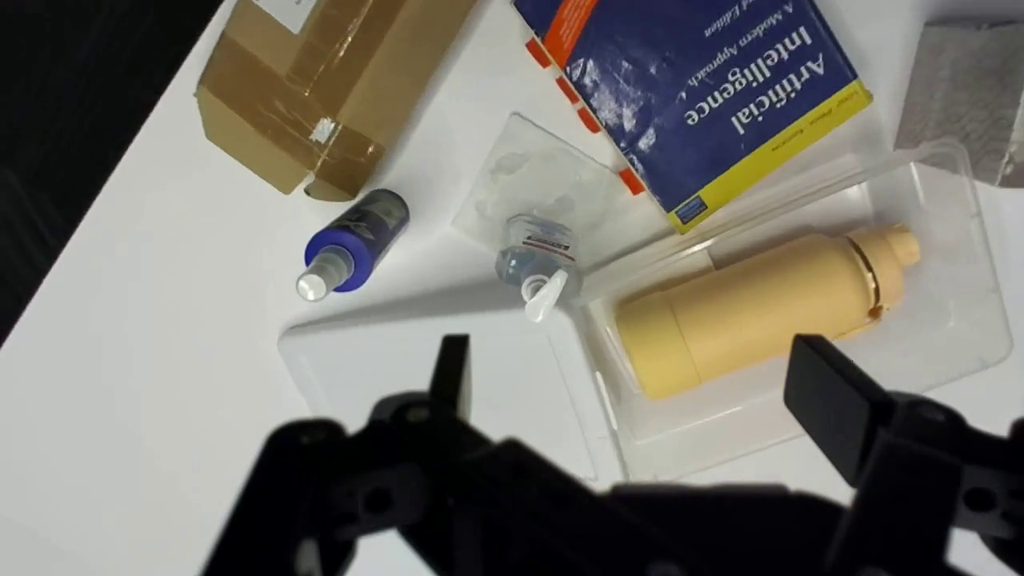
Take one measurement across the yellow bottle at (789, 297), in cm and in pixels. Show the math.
True size ≈ 27.3 cm
Edges: (622, 355), (918, 253)
Size in pixels = √((918 − 622)² + (355 − 253)²) = 313 px
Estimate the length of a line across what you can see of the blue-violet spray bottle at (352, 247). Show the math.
True size ≈ 4.7 cm
Edges: (332, 222), (372, 273)
Size in pixels = √((372 − 332)² + (273 − 222)²) = 65 px
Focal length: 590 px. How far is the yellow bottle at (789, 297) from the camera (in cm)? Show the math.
Distance = focal length × true size ÷ size in pixels = 590 × 27.3 ÷ 313 = 51.5 cm
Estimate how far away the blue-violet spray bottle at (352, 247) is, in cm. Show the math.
Distance = focal length × true size ÷ size in pixels = 590 × 4.7 ÷ 65 = 42.7 cm
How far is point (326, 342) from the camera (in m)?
0.57
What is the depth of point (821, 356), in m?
0.14
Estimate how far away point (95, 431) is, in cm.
67.6
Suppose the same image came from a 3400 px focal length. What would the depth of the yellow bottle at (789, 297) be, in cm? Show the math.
Distance = focal length × true size ÷ size in pixels = 3400 × 27.3 ÷ 313 = 296.5 cm
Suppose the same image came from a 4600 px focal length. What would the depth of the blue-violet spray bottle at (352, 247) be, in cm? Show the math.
Distance = focal length × true size ÷ size in pixels = 4600 × 4.7 ÷ 65 = 332.6 cm
